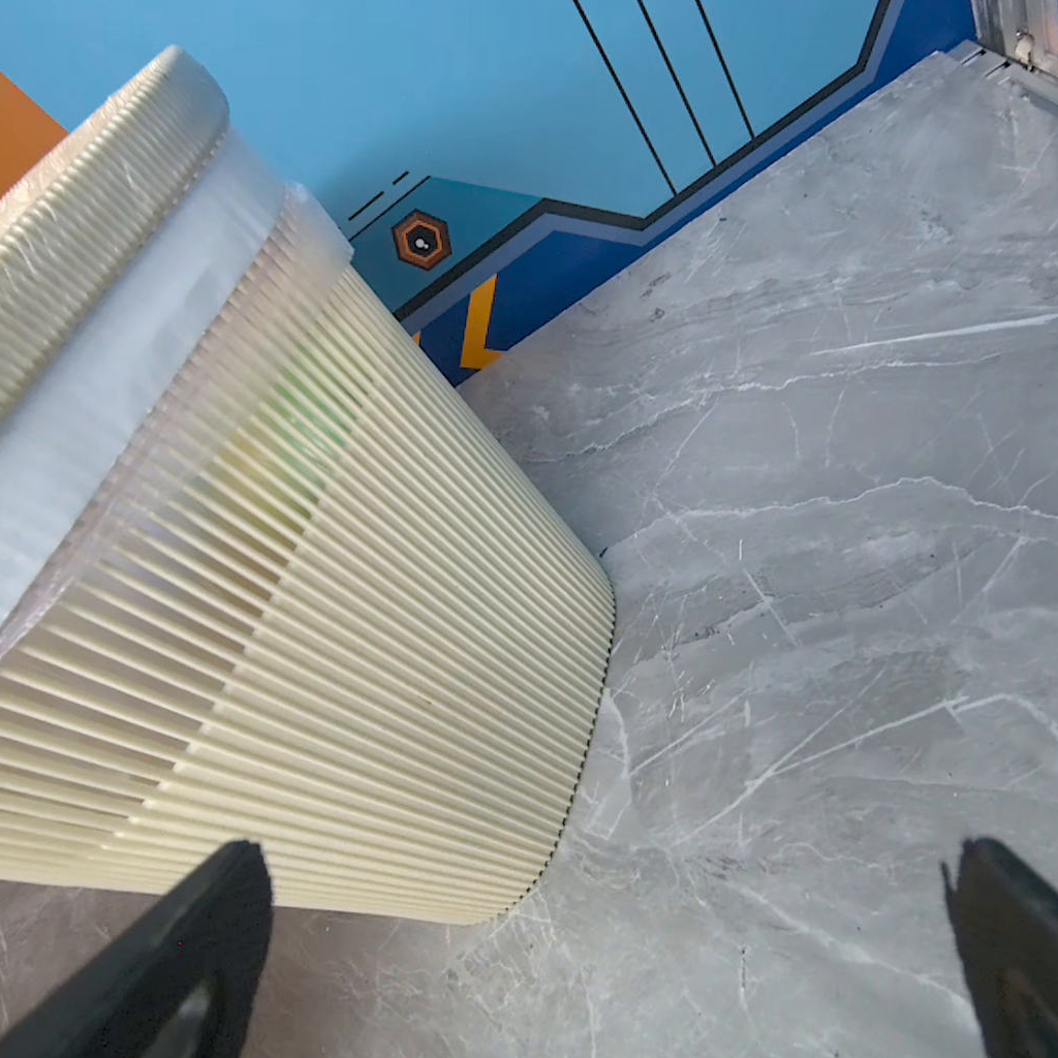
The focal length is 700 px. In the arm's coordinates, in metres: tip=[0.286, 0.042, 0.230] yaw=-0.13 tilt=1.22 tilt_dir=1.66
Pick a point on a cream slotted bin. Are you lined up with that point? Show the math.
Cream slotted bin: pixel (297, 649)
Where the gripper would land if lowered straight down: (930, 1003)
Error right in the image ~ -0.134 m
Error up in the image ~ 0.081 m
Image right, in the arm's axes = (cos(yaw), sin(yaw)) = (cos(-0.13), sin(-0.13)) = (0.992, -0.130)
Image up, in the arm's axes = (-sin(yaw), cos(yaw)) = (0.130, 0.992)
Move = error right * image right + error up * image up = -0.134 * (0.992, -0.130) + 0.081 * (0.130, 0.992) = (-0.122, 0.098) m
Goal = tip + move = (0.286, 0.042) + (-0.122, 0.098) = (0.164, 0.140) m
Length of the move = sqrt((-0.122)**2 + 0.098**2) = 0.156 m
Lined up (within 0.02 m)? 0.156 >= 0.02, so no
